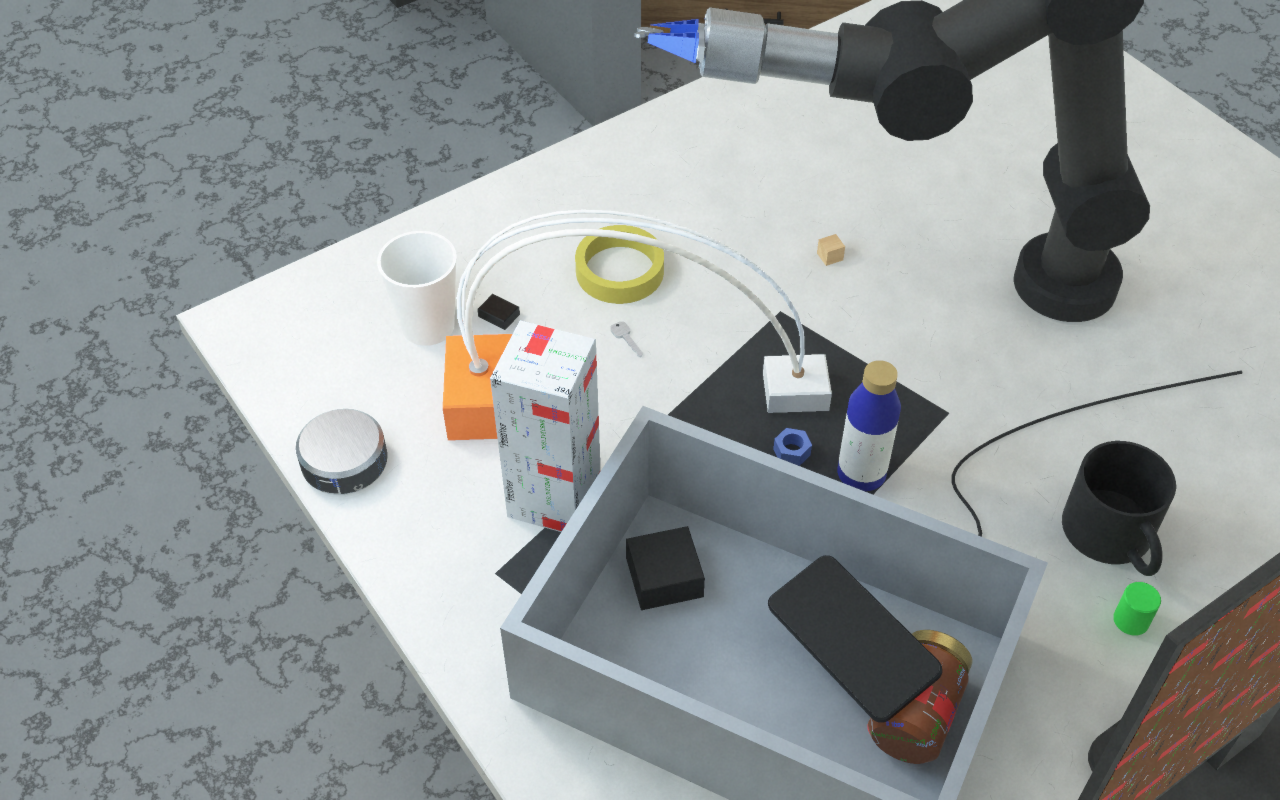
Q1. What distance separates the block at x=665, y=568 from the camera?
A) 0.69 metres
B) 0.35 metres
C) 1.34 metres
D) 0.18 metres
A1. C

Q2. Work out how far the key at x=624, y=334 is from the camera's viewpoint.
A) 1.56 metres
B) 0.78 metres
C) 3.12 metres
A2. A

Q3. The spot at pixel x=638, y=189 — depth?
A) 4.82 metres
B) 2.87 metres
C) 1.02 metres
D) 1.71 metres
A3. D

